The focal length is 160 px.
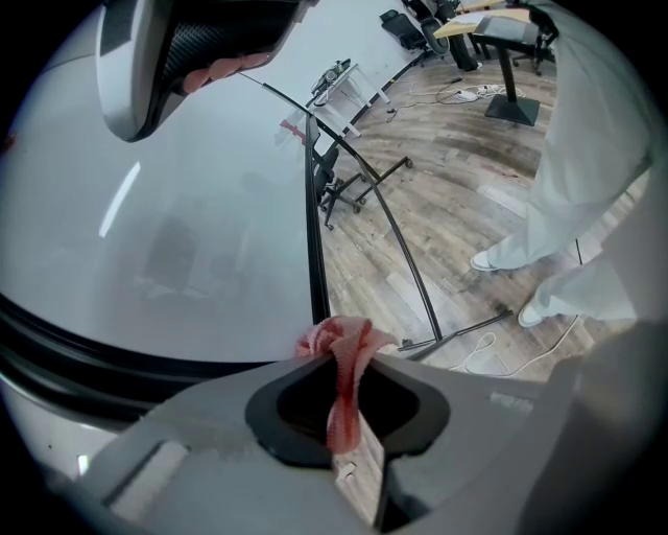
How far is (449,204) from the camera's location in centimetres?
79.4

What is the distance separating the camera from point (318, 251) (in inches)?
8.24

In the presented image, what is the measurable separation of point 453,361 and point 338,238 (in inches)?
45.90

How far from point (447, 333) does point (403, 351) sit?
0.256m

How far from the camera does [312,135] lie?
0.414 meters

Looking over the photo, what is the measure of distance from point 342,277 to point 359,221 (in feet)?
1.566

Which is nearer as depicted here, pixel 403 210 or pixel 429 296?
pixel 429 296

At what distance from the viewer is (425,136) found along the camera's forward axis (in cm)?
100.8

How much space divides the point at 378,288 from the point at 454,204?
0.701 meters

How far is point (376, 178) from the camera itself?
1.092 metres

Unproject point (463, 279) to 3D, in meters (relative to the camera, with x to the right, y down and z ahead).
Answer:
(0.629, 0.049, 0.663)

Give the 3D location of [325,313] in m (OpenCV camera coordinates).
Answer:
(-0.014, 0.050, 0.173)

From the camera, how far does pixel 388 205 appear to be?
3.526ft

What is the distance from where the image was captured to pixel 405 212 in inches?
38.40

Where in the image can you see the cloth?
(341, 359)

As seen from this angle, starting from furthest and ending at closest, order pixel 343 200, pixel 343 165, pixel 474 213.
pixel 343 165 > pixel 343 200 > pixel 474 213

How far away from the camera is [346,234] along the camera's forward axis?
4.277 feet

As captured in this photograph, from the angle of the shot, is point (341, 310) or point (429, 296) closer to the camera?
point (429, 296)
